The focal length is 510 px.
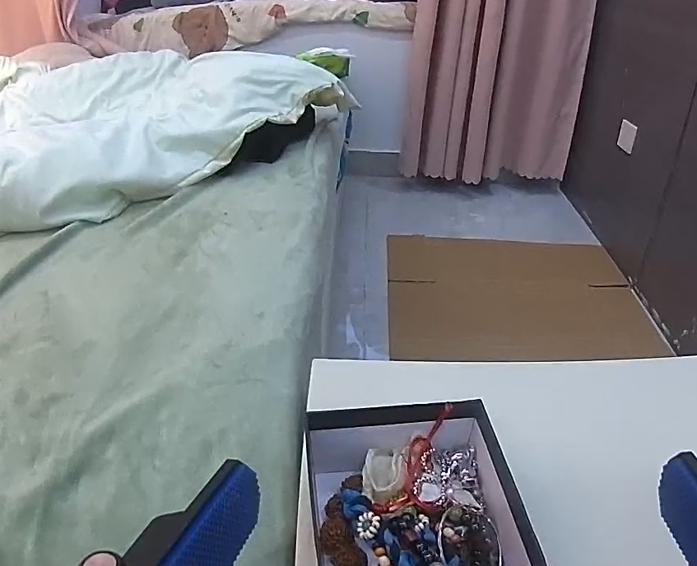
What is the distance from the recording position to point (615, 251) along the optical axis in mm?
1373

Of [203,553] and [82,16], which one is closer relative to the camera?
[203,553]

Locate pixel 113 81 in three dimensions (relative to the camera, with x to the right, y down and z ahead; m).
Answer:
(-0.583, -0.475, 1.048)

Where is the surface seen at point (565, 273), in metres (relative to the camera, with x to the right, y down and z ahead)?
(0.607, -0.031, 1.332)

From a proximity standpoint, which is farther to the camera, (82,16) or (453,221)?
(82,16)

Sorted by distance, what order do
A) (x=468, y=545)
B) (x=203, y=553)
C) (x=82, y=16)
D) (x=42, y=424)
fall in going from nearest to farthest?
(x=203, y=553) → (x=468, y=545) → (x=42, y=424) → (x=82, y=16)

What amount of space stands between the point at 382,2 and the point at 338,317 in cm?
115.0

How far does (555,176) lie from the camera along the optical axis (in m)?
1.754

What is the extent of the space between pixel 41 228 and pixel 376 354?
28.46 inches

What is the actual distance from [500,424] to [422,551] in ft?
0.480

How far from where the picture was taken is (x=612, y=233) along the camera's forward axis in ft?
4.601

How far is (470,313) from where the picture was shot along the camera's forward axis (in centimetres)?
119.6

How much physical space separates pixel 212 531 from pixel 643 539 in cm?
28.8

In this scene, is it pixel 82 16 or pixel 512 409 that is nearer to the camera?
pixel 512 409

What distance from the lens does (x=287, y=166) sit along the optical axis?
786mm

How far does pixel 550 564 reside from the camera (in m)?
0.247

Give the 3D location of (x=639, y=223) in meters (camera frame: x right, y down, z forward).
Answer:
(0.798, -0.178, 1.233)

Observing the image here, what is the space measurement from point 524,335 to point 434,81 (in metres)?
0.925

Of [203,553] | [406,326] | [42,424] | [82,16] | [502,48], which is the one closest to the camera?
[203,553]

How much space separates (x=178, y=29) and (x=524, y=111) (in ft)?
4.191

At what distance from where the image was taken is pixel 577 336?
1.101m

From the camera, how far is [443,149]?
1689 mm

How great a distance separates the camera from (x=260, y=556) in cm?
26.7
